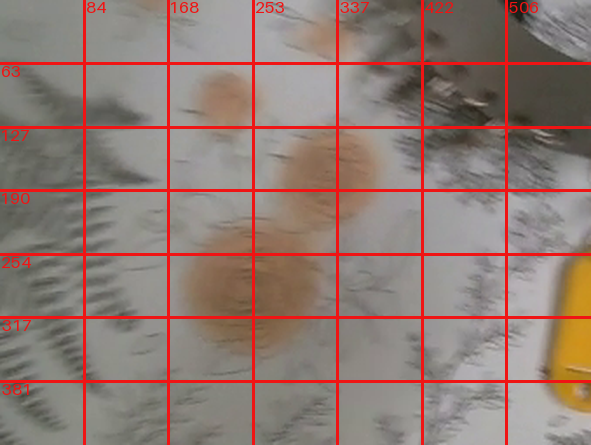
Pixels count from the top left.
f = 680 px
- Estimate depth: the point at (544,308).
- 19.3 cm or so.
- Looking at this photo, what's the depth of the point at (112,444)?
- Somewhere near 21.7 cm.
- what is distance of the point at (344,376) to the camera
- Roughly 20.4 cm from the viewpoint.
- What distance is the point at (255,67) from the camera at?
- Estimated at 21.8 cm.
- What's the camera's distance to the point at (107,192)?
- It's 22.4 cm away.
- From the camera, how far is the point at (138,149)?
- Estimated at 22.3 cm.
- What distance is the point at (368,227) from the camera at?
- About 20.6 cm.
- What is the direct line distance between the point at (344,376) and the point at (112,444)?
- Somewhere around 7.5 cm.
